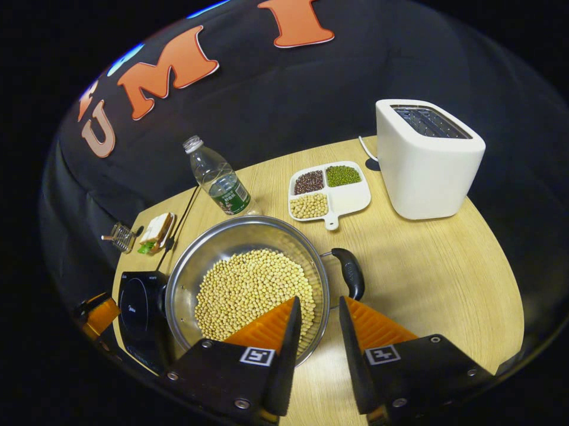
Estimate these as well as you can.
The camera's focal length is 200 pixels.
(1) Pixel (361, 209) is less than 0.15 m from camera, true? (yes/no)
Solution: No
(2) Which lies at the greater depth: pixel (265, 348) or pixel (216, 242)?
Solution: Pixel (216, 242)
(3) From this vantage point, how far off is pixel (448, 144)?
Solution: ~0.144 m
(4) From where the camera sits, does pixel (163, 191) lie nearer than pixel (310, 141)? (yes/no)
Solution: No
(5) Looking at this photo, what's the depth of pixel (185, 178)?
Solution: ~0.638 m
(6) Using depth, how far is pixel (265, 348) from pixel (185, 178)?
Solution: ~0.700 m
